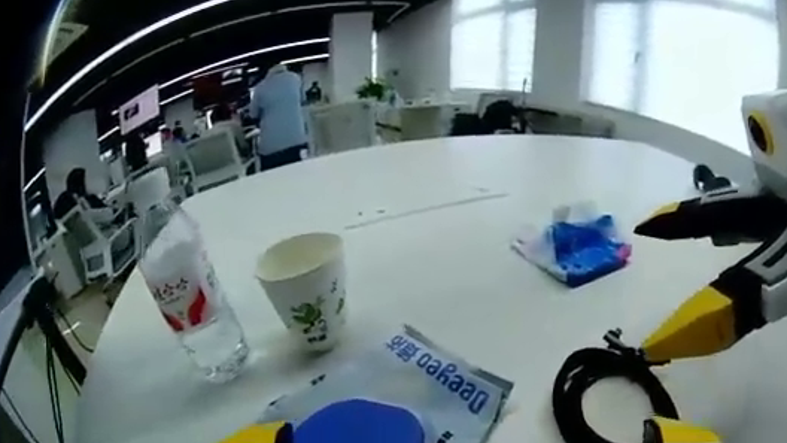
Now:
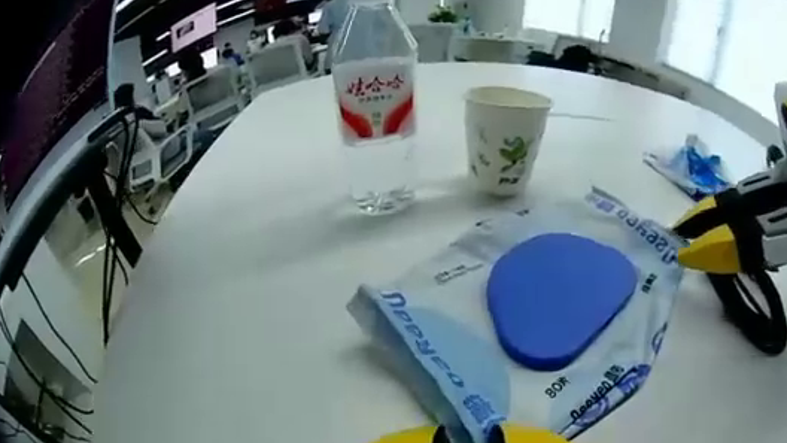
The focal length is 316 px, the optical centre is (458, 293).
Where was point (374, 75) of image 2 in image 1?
[165, 283]
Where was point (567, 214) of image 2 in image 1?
[366, 371]
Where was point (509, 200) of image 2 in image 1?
[323, 356]
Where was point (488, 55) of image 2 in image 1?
[414, 126]
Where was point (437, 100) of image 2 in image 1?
[312, 215]
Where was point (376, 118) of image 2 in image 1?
[181, 315]
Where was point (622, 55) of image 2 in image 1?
[544, 103]
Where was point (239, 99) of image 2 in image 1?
[181, 189]
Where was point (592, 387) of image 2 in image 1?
out of view
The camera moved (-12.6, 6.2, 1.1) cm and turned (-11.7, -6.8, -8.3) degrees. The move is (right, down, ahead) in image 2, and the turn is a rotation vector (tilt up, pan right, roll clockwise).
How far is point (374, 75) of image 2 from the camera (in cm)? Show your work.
In image 1: (165, 283)
Lens distortion: too large to triangulate
Depth ≈ 14.9 cm
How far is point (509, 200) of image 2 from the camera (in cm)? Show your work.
In image 1: (323, 356)
Lens distortion: too large to triangulate
Depth ≈ 24.9 cm
